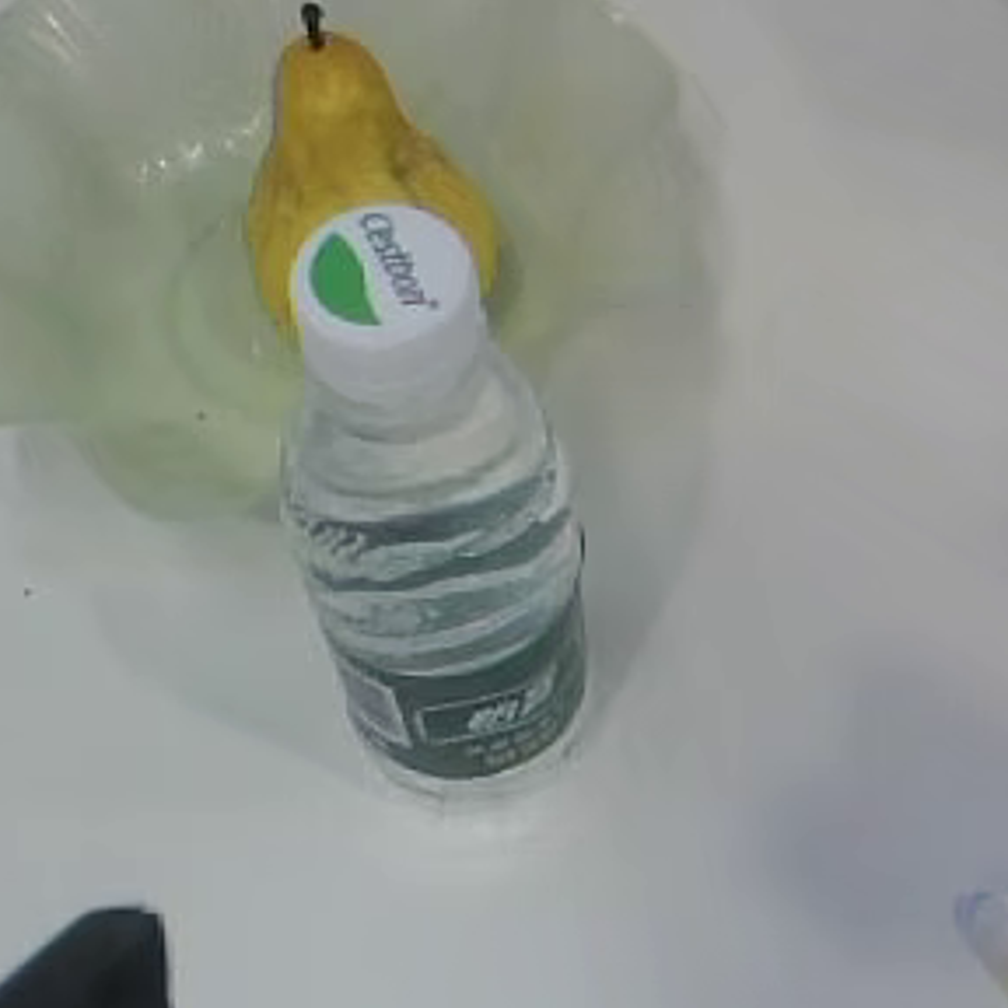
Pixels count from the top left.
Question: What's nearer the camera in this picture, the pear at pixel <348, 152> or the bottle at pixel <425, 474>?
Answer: the bottle

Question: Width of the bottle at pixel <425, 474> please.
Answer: 5.5 cm

